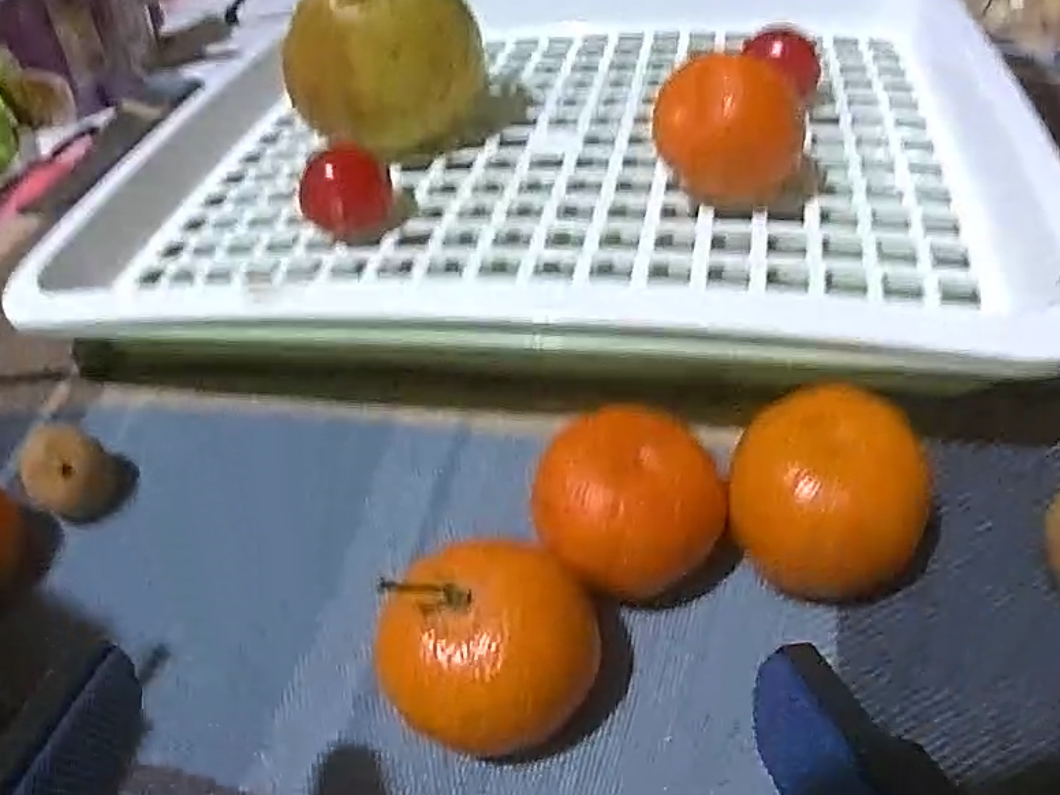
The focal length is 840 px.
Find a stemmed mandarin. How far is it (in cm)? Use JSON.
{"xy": [488, 645], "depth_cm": 13.1}
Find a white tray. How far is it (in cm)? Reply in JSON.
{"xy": [1048, 273], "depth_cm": 15.8}
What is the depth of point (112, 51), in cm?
45.1
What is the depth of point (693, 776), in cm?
13.3
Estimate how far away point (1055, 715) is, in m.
0.118
